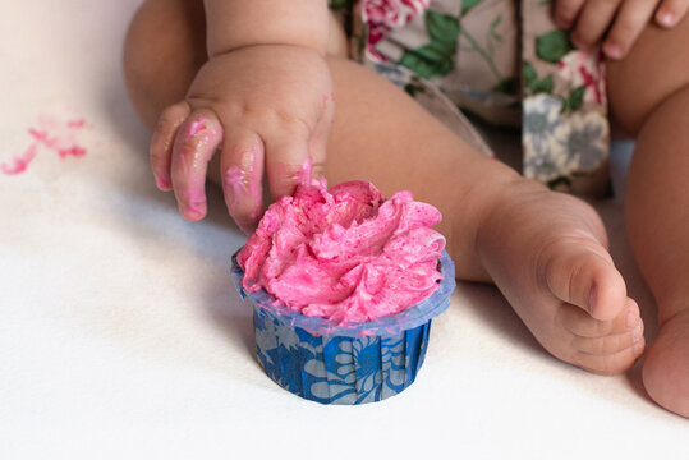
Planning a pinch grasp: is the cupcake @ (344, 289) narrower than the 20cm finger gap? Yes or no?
yes
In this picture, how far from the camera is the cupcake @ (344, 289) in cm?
43.4cm
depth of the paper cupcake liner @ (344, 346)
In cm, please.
43.7cm
